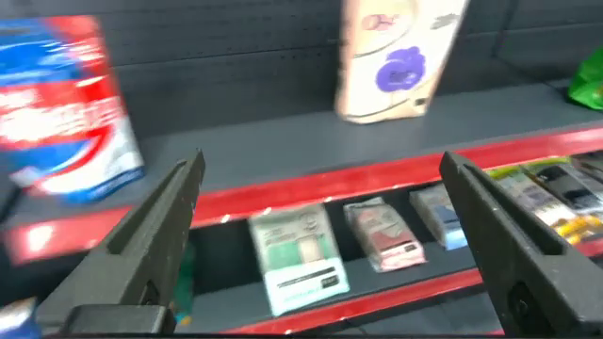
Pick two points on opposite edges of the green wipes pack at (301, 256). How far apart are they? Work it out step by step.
Physical size: about 18.4 cm
Edge pixels: (260, 267), (336, 247)
Size in pixels = sqrt((336 - 260)^2 + (267 - 247)^2) = 79 px
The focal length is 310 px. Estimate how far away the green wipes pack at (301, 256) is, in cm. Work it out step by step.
Distance = focal length * physical size / size in pixels = 310 * 18.4 / 79 = 72.2 cm
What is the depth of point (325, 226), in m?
0.754
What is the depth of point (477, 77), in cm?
61.4
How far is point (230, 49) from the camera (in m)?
0.601
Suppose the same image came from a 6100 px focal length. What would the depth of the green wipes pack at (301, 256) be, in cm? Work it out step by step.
Distance = focal length * physical size / size in pixels = 6100 * 18.4 / 79 = 1420.8 cm
